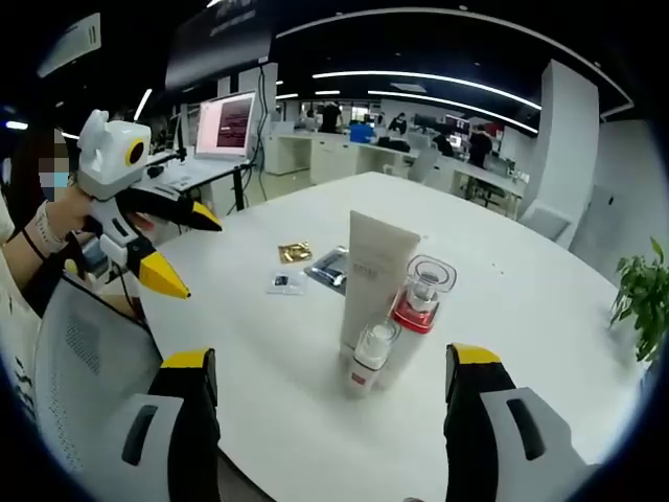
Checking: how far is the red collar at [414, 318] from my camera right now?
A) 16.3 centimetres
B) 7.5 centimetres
A
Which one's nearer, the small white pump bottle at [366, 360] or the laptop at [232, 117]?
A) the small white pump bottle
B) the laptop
A
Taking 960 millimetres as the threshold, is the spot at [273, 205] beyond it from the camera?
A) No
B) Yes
A
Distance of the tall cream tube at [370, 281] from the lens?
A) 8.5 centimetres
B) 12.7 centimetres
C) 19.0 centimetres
C
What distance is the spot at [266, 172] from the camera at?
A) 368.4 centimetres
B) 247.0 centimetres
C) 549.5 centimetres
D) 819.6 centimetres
A
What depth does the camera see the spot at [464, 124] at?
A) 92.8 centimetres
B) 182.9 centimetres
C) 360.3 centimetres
C
